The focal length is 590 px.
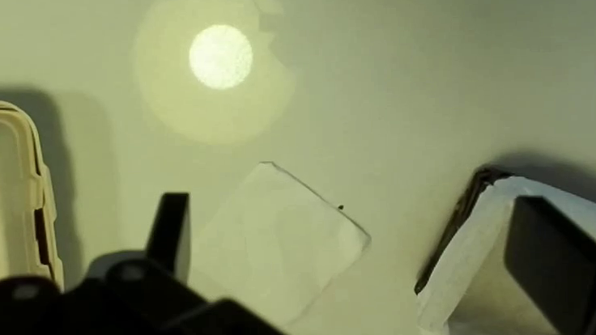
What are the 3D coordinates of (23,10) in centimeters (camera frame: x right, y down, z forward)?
(-22.9, -13.1, 47.2)

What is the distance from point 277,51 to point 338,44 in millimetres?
49

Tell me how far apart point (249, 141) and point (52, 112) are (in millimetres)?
174

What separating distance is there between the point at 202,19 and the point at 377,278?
0.276 m

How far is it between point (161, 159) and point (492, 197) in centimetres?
27.0

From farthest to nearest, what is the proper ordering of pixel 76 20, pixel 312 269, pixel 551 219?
pixel 312 269 > pixel 76 20 > pixel 551 219

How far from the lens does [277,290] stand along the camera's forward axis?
0.552 metres

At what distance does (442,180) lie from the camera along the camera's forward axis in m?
0.518

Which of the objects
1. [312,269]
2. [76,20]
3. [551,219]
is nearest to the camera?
[551,219]

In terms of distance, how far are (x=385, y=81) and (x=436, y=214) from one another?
126 millimetres

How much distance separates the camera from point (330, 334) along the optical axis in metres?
0.567

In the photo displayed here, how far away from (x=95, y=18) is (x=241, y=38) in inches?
4.81

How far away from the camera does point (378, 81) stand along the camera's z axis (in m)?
0.491

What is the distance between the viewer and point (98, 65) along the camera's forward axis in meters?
0.486

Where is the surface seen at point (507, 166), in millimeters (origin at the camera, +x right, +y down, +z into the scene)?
(171, -1, 514)

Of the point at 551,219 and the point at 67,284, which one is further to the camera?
the point at 67,284

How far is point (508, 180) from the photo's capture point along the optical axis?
0.468m

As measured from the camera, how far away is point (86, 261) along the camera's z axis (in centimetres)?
54.5

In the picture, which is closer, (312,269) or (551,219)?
(551,219)

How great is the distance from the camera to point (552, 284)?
5.72 inches

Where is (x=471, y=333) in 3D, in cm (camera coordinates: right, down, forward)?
(13.6, 13.2, 49.2)

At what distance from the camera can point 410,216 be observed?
1.734ft
